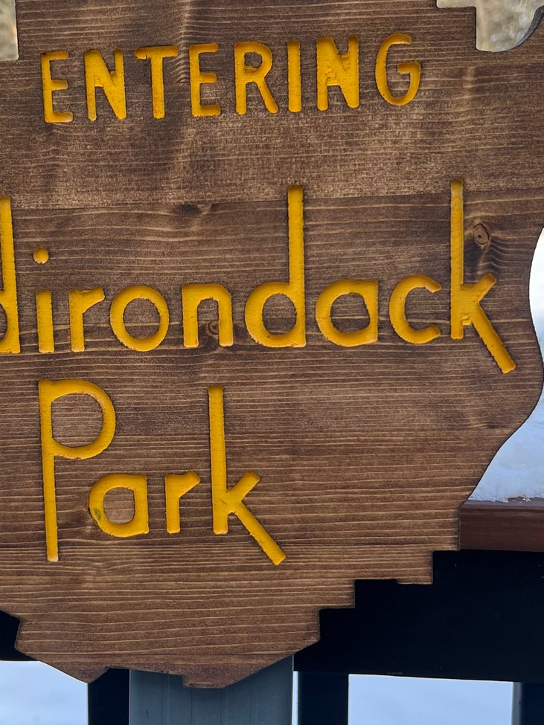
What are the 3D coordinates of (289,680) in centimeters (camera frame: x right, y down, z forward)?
(1, 22, 63)

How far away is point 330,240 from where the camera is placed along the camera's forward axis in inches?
21.7

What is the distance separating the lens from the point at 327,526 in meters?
0.58

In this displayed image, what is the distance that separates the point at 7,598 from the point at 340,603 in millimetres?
214

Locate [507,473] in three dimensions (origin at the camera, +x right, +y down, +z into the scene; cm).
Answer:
(18, 8, 71)

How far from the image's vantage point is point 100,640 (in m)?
0.59

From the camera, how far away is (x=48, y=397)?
56 centimetres

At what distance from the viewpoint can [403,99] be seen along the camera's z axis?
1.77 ft

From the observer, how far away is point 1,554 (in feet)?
1.89

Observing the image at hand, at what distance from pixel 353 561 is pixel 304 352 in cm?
14

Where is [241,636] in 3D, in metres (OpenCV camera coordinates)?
(-0.02, 0.18, 0.59)

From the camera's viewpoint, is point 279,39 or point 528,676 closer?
point 279,39

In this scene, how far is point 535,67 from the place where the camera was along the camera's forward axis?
1.77 feet

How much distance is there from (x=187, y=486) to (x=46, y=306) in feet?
0.47

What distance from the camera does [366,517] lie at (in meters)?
0.58

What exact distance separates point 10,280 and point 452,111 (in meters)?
0.28

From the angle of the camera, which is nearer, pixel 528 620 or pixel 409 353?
pixel 409 353

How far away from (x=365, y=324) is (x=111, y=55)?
0.22m

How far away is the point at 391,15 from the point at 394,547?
0.32 metres

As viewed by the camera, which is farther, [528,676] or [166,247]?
[528,676]

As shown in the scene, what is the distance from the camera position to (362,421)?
57cm
